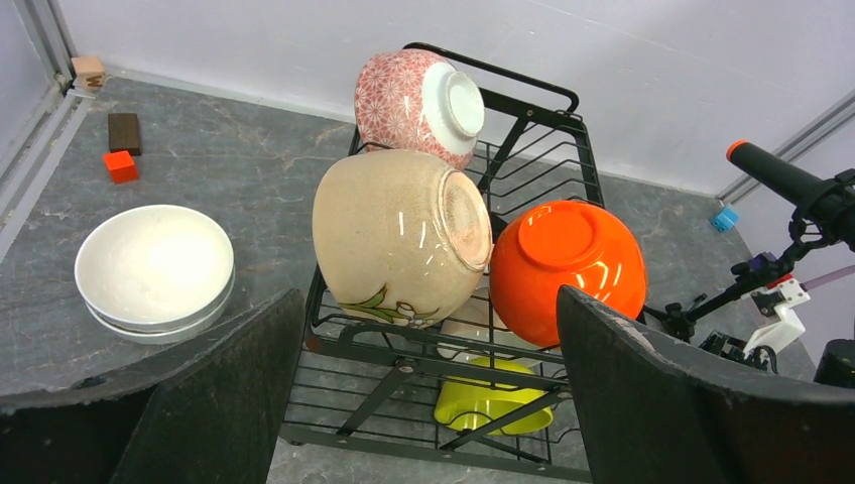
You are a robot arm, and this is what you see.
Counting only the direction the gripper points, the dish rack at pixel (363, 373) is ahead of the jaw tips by 4.3in.
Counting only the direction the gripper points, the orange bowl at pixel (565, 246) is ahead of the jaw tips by 3.6in.
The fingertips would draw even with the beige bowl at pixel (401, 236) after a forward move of 2.5in.
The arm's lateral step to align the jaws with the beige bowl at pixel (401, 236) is 0.6in left.
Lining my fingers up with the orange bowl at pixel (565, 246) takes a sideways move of 3.3in right.
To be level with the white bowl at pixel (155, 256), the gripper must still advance 6.3in.
